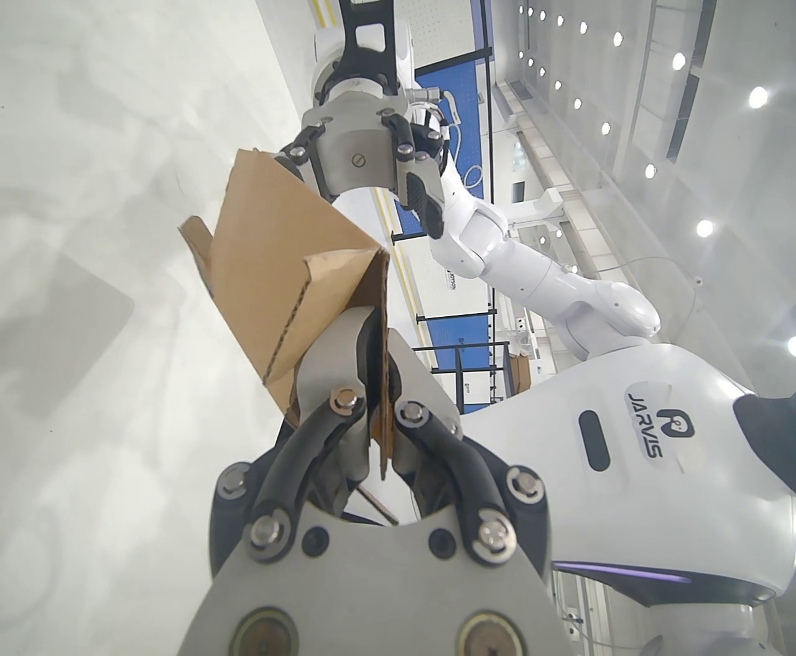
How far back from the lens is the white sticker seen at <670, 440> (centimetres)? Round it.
28 centimeters
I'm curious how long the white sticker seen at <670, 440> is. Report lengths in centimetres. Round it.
10 centimeters
